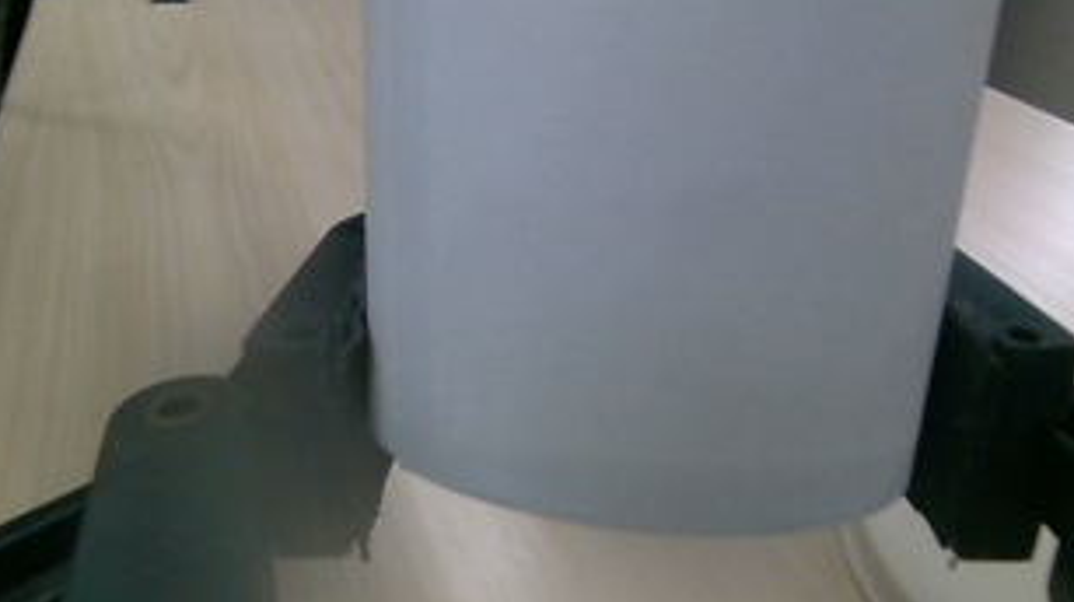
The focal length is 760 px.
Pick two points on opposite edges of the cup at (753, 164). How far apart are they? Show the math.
Physical span ~ 5.4 cm
Opposite edges: (369, 164), (967, 164)
Span in pixels = 967 - 369 = 598 px
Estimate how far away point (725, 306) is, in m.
0.061
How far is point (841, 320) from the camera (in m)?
0.064
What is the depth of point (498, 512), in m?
0.180
